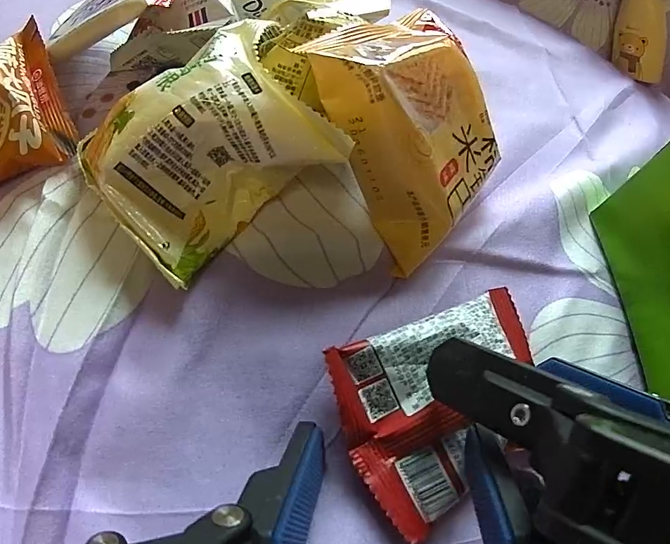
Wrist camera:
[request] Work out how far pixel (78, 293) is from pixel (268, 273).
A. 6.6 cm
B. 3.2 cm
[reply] A
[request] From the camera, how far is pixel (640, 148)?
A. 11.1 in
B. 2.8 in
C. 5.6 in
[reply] A
